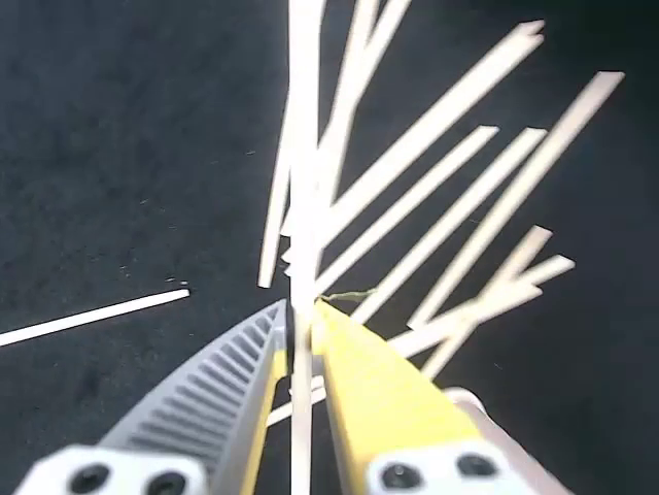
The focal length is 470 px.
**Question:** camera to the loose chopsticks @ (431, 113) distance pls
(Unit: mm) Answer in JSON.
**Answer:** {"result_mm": 266}

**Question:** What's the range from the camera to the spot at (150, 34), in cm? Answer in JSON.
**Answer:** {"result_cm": 24}

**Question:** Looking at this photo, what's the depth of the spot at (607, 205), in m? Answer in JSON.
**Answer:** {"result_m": 0.29}

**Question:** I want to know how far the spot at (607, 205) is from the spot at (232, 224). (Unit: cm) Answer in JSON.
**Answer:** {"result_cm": 23}

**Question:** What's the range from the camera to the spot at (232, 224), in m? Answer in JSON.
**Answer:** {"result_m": 0.26}

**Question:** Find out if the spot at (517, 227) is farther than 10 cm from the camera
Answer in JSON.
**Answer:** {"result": true}

